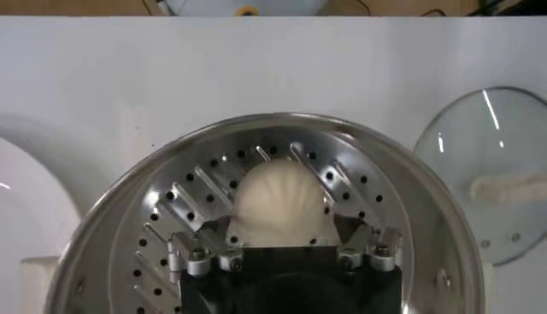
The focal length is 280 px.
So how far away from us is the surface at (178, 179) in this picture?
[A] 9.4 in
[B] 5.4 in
A
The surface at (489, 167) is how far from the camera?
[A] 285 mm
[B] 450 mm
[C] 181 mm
B
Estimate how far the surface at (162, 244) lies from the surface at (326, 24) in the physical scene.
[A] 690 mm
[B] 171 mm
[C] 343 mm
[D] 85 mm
C
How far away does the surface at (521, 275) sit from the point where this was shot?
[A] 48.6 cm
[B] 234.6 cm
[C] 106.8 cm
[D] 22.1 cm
A
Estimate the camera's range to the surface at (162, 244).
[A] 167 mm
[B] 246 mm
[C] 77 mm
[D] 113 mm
B
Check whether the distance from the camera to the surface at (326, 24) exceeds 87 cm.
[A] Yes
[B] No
B
